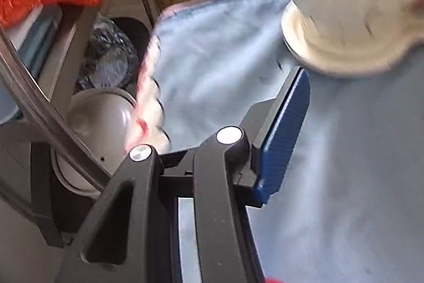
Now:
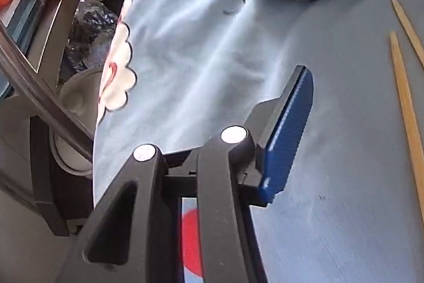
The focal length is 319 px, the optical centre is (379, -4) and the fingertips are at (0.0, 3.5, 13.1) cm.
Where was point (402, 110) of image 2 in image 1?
out of view
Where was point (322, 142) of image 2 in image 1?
[366, 219]
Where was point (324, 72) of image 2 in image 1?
[366, 150]
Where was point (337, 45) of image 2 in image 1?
[378, 124]
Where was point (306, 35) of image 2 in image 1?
[347, 112]
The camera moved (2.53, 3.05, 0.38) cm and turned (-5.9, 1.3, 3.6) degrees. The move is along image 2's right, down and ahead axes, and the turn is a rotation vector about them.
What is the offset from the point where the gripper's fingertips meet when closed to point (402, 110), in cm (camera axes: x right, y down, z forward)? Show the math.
Same point in image 1: out of view, so can't triangulate
Estimated depth ≈ 16.3 cm
Right of the camera ≈ 1.2 cm
Down from the camera ≈ 6.1 cm
From the fingertips = (right, down, depth) − fingertips = (1.2, 6.1, 16.3) − (0.0, 3.5, 13.1) = (1.2, 2.6, 3.2) cm
Is that point where the fingertips would close? no
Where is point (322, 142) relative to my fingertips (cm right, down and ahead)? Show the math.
Same point in image 1: (366, 219)
Lens distortion: too large to triangulate
Estimated depth ≈ 14.5 cm
Right of the camera ≈ -2.9 cm
Down from the camera ≈ 7.2 cm
From the fingertips = (right, down, depth) − fingertips = (-2.9, 7.2, 14.5) − (0.0, 3.5, 13.1) = (-2.9, 3.7, 1.4) cm
Is that point where the fingertips would close? no
